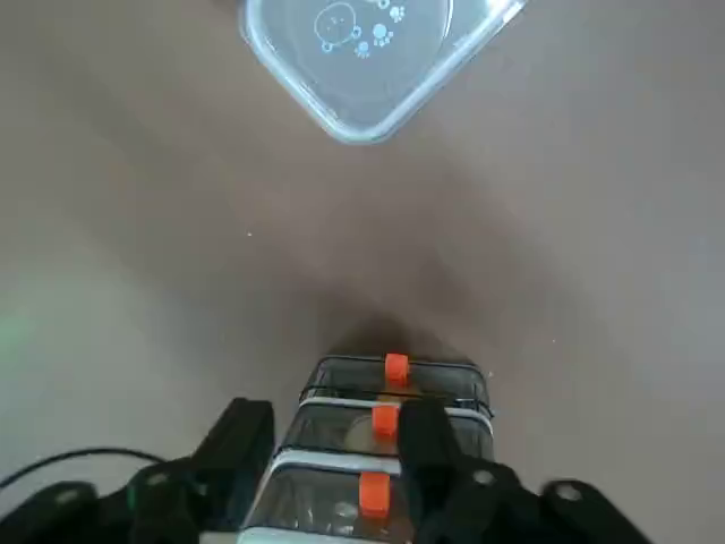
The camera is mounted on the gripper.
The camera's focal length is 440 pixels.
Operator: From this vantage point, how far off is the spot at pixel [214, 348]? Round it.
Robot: Approximately 14 inches.
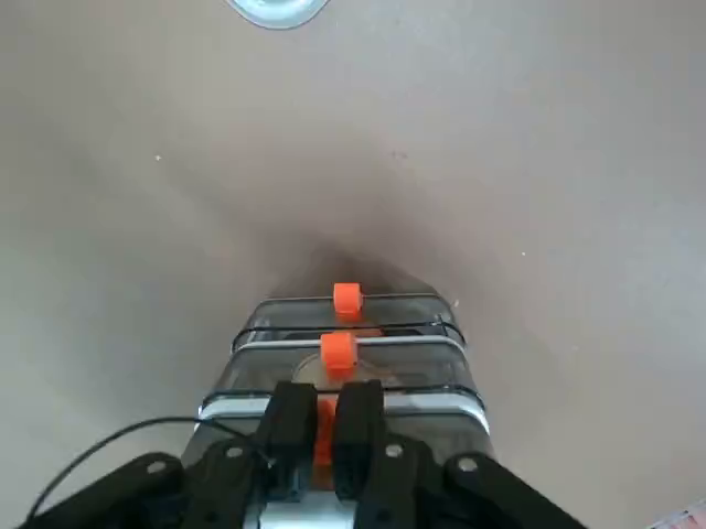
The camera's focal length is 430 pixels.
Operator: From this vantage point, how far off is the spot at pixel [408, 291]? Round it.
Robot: Approximately 11 inches.
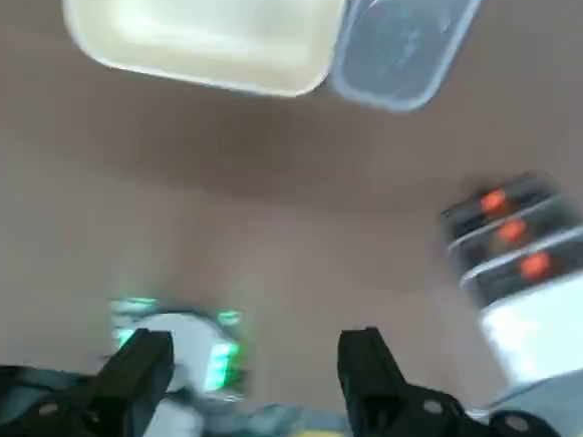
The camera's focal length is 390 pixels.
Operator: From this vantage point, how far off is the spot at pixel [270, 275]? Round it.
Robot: Approximately 23 inches.
